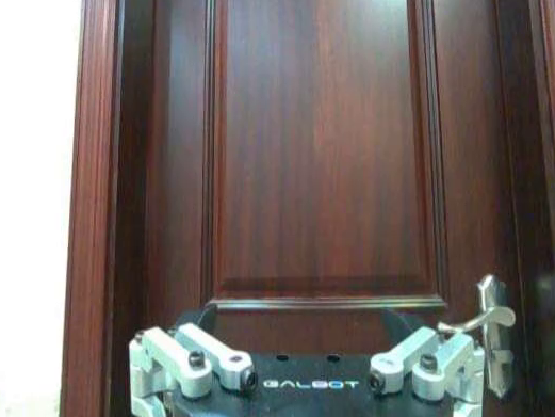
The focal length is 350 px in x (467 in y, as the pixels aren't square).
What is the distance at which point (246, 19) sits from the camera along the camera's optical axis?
0.694 m

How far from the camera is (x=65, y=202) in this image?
0.594 meters

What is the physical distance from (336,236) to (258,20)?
14.14 inches

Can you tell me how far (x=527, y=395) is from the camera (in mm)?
557

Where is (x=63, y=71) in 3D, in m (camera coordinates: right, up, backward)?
(-0.381, 0.182, -0.610)

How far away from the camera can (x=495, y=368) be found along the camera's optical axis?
0.562m

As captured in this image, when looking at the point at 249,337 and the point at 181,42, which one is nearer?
the point at 249,337

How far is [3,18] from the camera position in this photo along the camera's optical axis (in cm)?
63.4

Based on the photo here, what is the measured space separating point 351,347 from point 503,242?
295 mm

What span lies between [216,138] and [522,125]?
540mm

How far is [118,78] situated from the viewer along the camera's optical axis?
1.972 feet

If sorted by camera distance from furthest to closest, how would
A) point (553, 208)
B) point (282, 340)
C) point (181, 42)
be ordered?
point (181, 42)
point (282, 340)
point (553, 208)

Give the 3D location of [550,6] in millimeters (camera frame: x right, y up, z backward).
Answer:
(413, 229, -508)

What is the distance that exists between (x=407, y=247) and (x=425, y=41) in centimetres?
29.3

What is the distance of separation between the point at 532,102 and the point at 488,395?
14.07 inches

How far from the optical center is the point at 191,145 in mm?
685

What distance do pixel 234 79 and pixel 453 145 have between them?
42.3cm

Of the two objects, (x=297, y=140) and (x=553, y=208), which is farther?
(x=297, y=140)

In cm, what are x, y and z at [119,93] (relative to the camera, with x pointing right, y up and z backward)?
(-27.6, 15.1, -60.1)

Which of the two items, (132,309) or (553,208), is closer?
(553,208)

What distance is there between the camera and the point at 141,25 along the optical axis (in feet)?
2.177

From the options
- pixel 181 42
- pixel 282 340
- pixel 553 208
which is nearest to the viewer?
pixel 553 208

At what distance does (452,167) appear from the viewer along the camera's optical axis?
610mm
